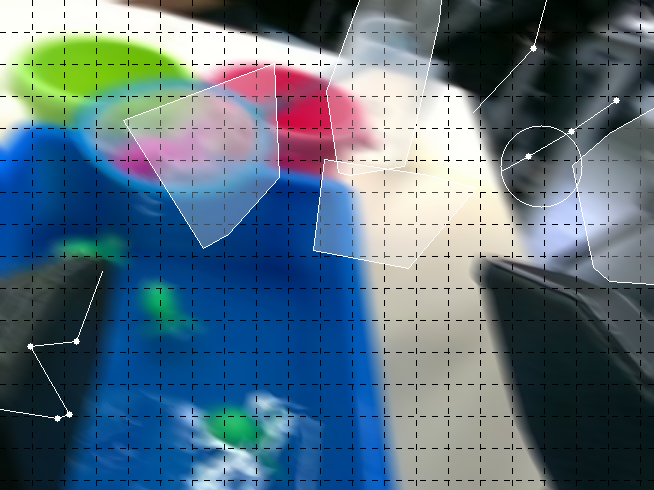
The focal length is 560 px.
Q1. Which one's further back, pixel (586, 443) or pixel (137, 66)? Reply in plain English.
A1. I think pixel (137, 66).

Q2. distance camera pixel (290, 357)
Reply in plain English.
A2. It's roughly 0.291 m from the lens.

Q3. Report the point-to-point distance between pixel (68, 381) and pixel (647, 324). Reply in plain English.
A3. roughly 0.074 m

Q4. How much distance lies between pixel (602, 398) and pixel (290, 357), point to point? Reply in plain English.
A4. Around 0.232 m.

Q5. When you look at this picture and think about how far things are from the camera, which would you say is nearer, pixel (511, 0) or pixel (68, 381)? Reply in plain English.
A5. Pretty sure it's pixel (68, 381).

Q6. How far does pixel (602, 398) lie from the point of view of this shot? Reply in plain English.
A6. I'd estimate 0.068 m.

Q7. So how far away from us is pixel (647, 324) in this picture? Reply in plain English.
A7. The depth is 0.071 m.

